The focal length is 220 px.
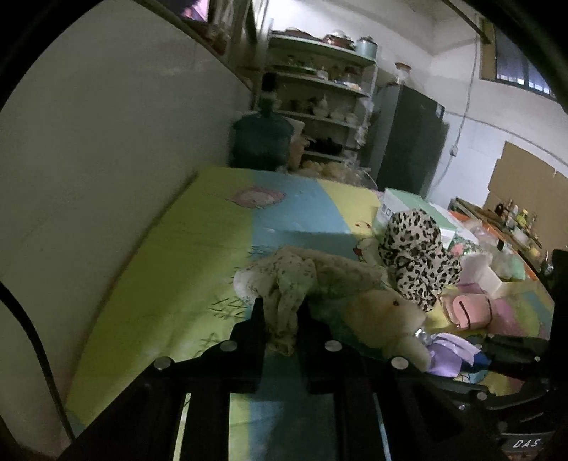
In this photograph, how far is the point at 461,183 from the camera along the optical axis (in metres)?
1.462

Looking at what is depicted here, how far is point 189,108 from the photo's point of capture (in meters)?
0.287

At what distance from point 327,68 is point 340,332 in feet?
7.746

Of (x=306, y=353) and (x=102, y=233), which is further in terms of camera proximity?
(x=102, y=233)

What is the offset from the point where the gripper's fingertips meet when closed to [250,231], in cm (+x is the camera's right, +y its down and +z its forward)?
(-3.6, -5.2, 11.0)

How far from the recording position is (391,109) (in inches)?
58.12

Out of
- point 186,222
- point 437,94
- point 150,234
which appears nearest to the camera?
point 150,234

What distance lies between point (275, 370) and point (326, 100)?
2.215 meters

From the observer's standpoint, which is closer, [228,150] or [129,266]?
[129,266]

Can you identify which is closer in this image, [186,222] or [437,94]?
[186,222]

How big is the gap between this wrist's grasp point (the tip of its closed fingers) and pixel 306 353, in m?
0.058

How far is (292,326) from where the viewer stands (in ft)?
0.303

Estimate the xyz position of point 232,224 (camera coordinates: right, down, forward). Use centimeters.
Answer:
(-5.8, -2.6, 24.8)

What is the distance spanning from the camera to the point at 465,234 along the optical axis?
0.204m

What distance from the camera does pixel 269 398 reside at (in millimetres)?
104

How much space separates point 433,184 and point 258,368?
8.247 feet

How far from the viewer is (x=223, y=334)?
136 millimetres

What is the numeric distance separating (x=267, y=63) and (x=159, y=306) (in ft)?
7.331

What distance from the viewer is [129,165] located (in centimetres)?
16.5

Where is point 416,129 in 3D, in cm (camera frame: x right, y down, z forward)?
(123.4, -108.0, 150.8)

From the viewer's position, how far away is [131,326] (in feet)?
0.399

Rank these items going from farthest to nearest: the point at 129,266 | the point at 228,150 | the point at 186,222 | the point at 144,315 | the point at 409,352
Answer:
the point at 228,150 > the point at 186,222 > the point at 129,266 > the point at 144,315 > the point at 409,352

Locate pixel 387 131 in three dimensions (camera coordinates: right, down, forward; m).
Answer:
(0.939, -1.027, 1.580)

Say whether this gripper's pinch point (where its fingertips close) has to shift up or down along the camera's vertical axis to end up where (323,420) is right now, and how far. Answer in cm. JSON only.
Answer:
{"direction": "down", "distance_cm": 6.6}

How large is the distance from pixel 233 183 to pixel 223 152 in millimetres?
415

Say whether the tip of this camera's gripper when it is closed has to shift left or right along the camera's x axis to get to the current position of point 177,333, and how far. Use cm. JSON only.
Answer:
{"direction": "left", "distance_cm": 7.1}

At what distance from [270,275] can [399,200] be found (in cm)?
19.2
